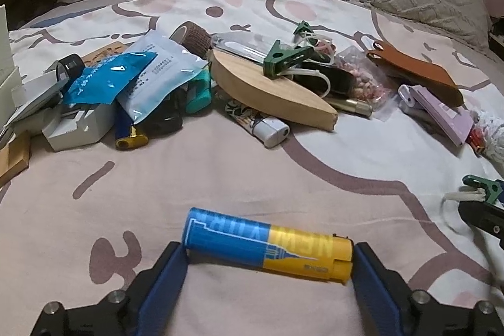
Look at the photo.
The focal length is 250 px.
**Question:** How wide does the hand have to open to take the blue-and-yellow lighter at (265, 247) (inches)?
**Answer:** Approximately 0.8 in.

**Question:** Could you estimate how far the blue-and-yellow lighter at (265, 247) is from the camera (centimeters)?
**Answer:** Approximately 10.5 cm.

